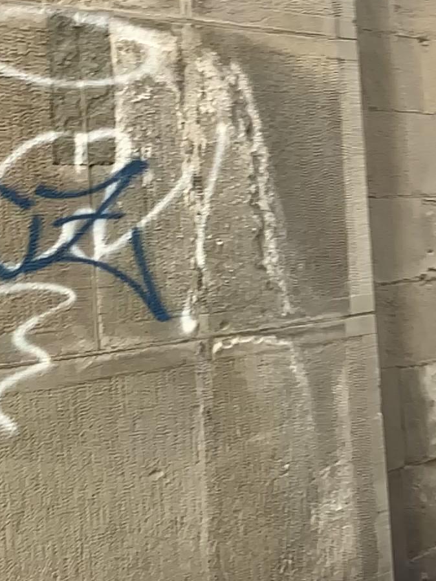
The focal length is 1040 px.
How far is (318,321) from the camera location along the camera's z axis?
322cm

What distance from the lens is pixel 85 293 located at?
270 cm

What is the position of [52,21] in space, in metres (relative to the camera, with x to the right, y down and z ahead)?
(-0.42, -0.68, 2.62)

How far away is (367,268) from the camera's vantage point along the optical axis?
11.2ft

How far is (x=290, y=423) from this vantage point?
10.3 ft

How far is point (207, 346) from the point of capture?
294cm

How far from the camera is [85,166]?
269cm

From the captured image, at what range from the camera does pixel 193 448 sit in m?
2.92

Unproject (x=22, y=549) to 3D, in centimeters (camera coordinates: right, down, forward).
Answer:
(-47, 63, 262)

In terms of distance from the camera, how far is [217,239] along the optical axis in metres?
2.96

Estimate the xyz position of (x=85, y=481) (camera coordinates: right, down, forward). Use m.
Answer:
(-0.34, 0.49, 2.71)

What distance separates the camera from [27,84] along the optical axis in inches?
102
